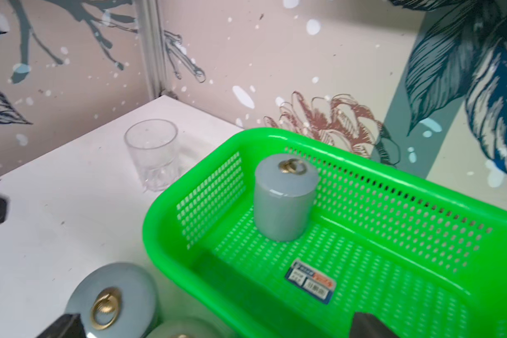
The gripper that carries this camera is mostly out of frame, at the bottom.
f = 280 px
[INFO] the bright green basket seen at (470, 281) lateral side vs the fingertips: right
[INFO] forward fingertip travel left to the bright green basket (millimeters): 171
